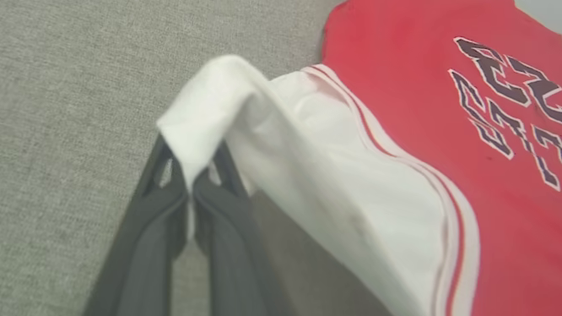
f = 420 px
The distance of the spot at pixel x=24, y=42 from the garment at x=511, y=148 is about 0.282 meters.
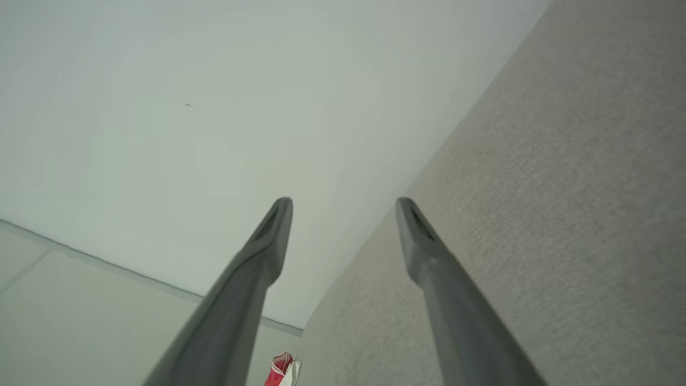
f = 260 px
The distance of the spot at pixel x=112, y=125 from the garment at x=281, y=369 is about 0.767 meters.
